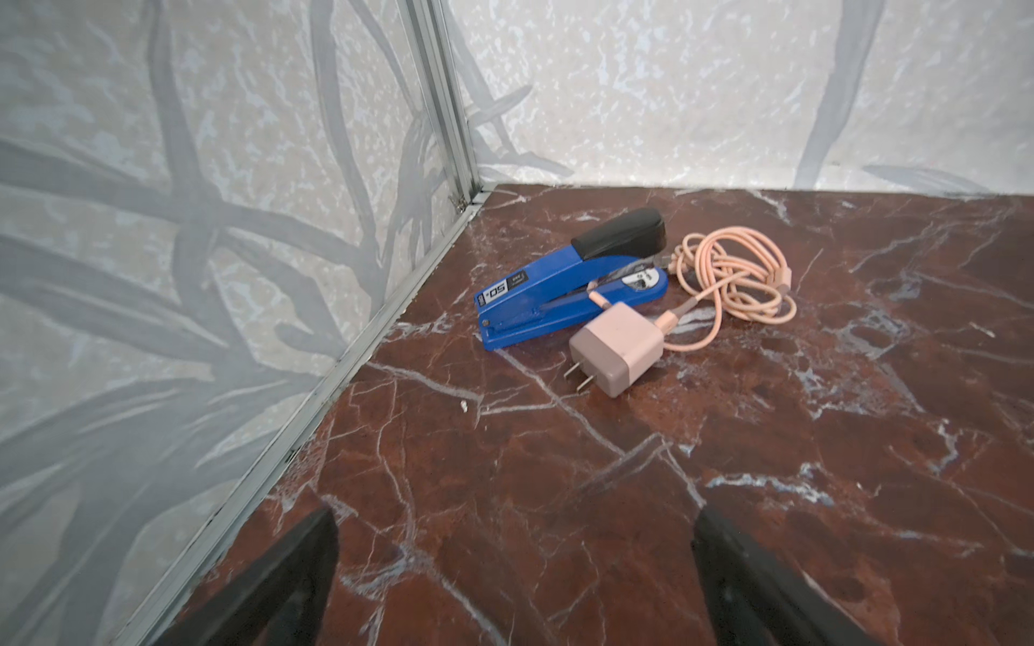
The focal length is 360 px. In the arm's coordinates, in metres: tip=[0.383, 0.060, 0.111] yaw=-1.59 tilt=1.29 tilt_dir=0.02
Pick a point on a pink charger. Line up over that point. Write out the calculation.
Pink charger: at (615, 349)
Going straight down, the gripper lands at: (547, 619)
Gap right in the image ≈ 0.055 m
Gap up in the image ≈ 0.117 m
Image right, in the arm's axes = (cos(yaw), sin(yaw)) = (cos(-1.59), sin(-1.59)) = (-0.019, -1.000)
Image up, in the arm's axes = (-sin(yaw), cos(yaw)) = (1.000, -0.019)
Move = gap right × image right + gap up × image up = 0.055 × (-0.019, -1.000) + 0.117 × (1.000, -0.019) = (0.116, -0.057) m
New position = tip + move = (0.383, 0.060) + (0.116, -0.057) = (0.499, 0.003) m
Distance to move = √(0.116² + (-0.057)²) = 0.129 m
Lined up already (within 0.02 m)? 0.129 ≥ 0.02, so no
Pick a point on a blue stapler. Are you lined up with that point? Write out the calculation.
Blue stapler: at (559, 291)
Going straight down, the gripper lands at: (547, 619)
Gap right in the image ≈ 0.027 m
Gap up in the image ≈ 0.171 m
Image right, in the arm's axes = (cos(yaw), sin(yaw)) = (cos(-1.59), sin(-1.59)) = (-0.019, -1.000)
Image up, in the arm's axes = (-sin(yaw), cos(yaw)) = (1.000, -0.019)
Move = gap right × image right + gap up × image up = 0.027 × (-0.019, -1.000) + 0.171 × (1.000, -0.019) = (0.170, -0.030) m
New position = tip + move = (0.383, 0.060) + (0.170, -0.030) = (0.553, 0.030) m
Distance to move = √(0.170² + (-0.030)²) = 0.173 m
Lined up (within 0.02 m)? 0.173 ≥ 0.02, so no
